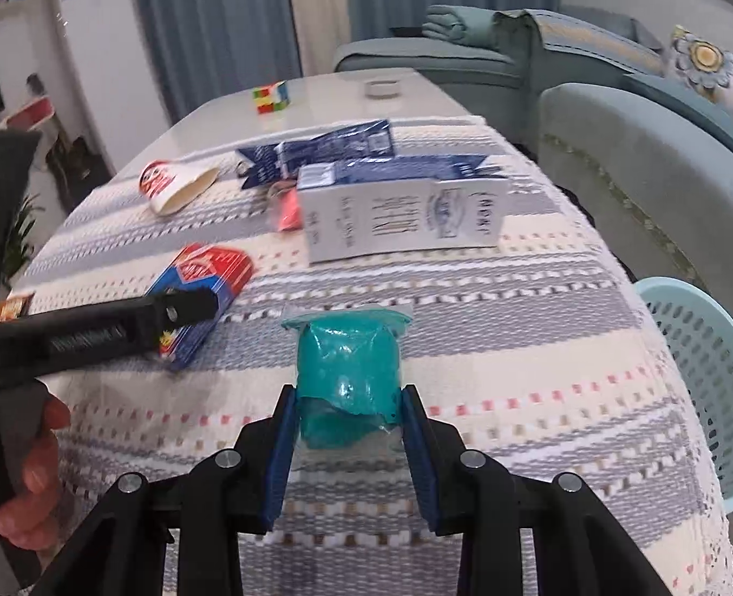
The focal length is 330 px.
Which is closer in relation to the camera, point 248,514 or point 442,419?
point 248,514

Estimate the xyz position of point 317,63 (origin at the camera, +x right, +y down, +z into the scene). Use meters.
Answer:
(-0.290, -1.500, 1.733)

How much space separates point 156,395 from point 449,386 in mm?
164

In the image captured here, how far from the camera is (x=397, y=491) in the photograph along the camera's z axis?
0.400 feet

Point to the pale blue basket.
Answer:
[715, 376]

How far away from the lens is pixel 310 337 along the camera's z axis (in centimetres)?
12.3

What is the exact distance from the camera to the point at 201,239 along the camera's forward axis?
26.5cm

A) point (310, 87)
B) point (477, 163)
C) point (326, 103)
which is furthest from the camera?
point (310, 87)

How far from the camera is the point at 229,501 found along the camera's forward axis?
0.209ft

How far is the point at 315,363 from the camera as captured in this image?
118mm

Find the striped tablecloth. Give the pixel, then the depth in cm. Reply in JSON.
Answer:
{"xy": [515, 354], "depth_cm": 16.2}

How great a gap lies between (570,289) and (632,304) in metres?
0.05

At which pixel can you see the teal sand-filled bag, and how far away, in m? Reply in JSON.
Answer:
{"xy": [347, 365], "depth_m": 0.117}

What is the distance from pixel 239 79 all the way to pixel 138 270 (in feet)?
6.99

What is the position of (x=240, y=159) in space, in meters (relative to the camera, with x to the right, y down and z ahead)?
(-0.103, -0.117, 0.249)

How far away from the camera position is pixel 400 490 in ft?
0.40

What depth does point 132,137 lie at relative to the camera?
1.47 meters

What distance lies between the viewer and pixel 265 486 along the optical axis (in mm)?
70

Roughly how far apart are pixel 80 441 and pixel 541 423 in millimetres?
264

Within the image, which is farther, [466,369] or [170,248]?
[170,248]
